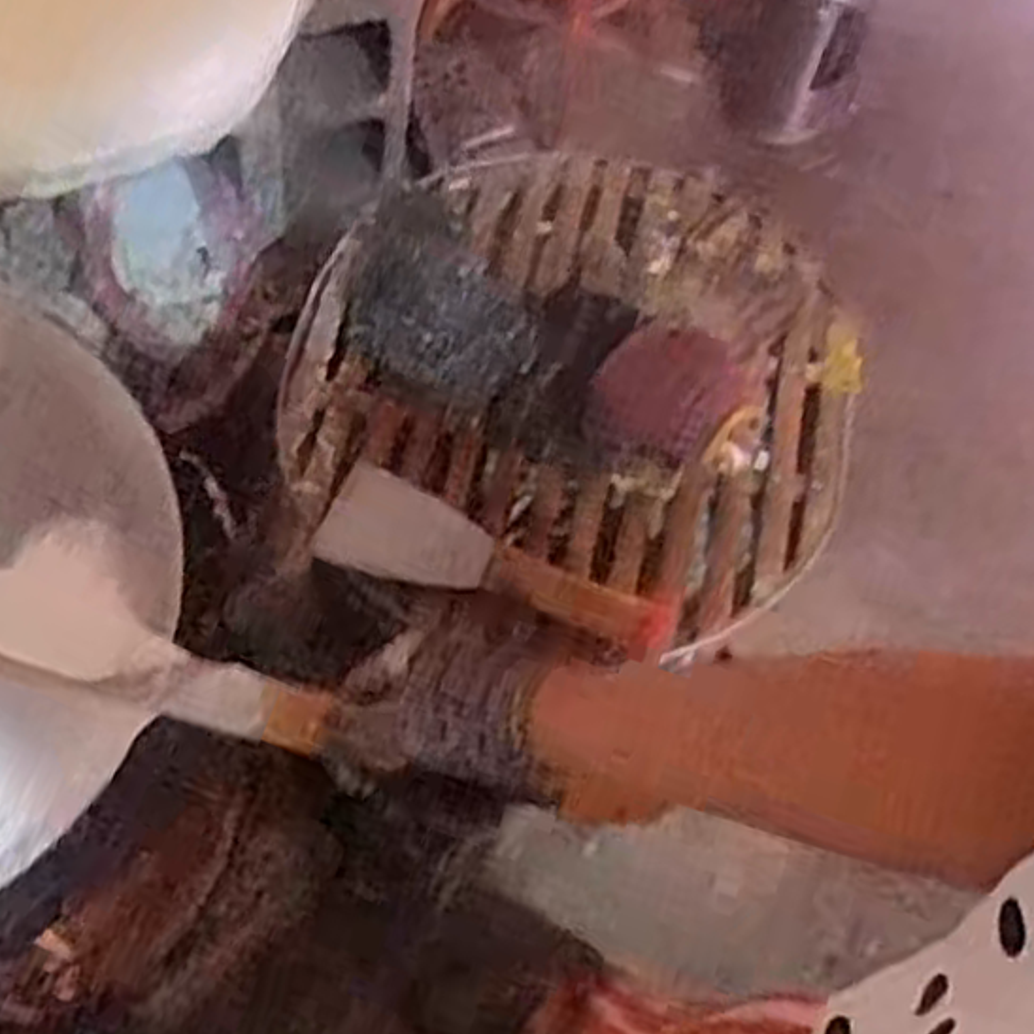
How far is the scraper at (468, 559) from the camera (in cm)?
80.9
